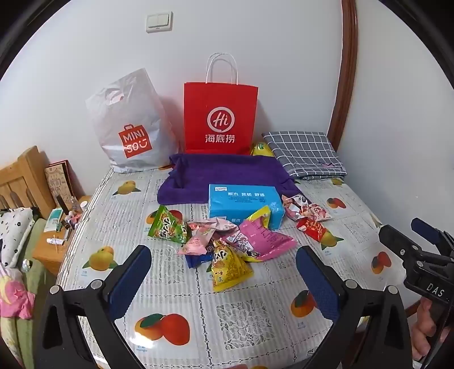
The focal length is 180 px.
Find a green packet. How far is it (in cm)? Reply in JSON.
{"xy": [167, 227], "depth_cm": 31.0}
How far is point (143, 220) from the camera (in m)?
0.362
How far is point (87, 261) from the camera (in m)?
0.251
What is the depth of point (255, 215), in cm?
32.2
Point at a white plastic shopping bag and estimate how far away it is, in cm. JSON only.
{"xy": [131, 126], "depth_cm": 42.1}
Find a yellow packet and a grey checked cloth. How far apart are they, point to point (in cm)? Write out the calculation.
Yellow packet: pixel (229, 270), depth ≈ 25.7 cm
Grey checked cloth: pixel (308, 156), depth ≈ 61.9 cm
Offset in the image plane ≈ 42.6 cm
Depth offset = 61.9 - 25.7 = 36.2 cm
Total distance = √(offset in the image plane² + depth offset²) = √(42.6² + 36.2²) = 55.9 cm
